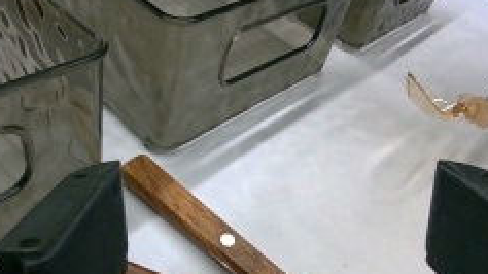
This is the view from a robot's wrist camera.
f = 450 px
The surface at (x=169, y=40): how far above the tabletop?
6.6 cm

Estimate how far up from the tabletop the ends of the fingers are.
8.3 cm

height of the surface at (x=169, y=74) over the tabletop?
4.9 cm

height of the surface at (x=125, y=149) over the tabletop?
0.0 cm

